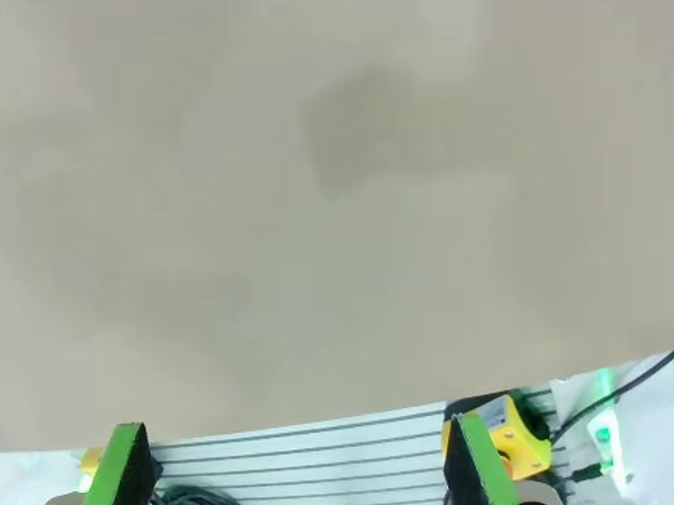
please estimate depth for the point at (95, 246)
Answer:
11.9 in
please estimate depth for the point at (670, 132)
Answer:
8.2 in
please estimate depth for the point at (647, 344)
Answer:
10.6 in
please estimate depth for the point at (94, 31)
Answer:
9.0 in
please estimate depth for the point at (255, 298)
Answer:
11.9 in
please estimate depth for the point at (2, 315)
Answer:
14.3 in
